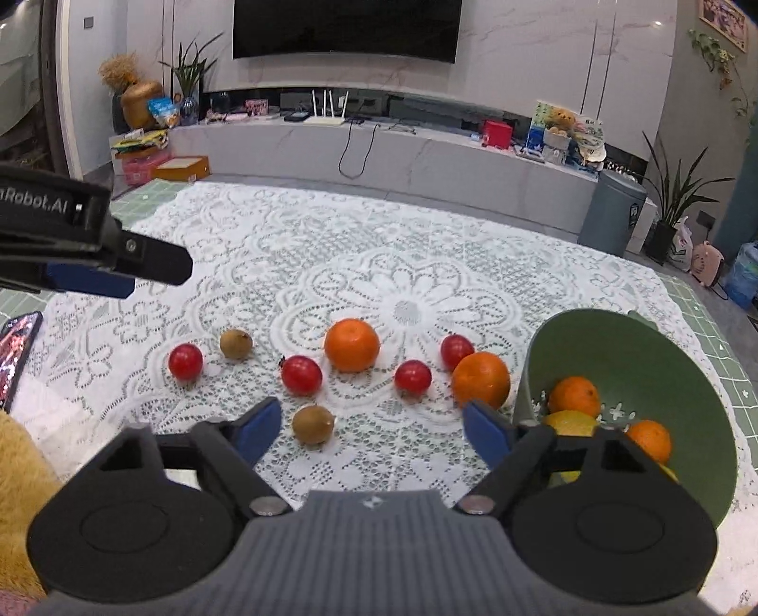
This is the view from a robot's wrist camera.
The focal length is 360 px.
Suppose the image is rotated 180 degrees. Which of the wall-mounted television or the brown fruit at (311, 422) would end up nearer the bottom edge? the wall-mounted television
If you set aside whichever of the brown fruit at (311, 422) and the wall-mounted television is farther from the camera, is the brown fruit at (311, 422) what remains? yes
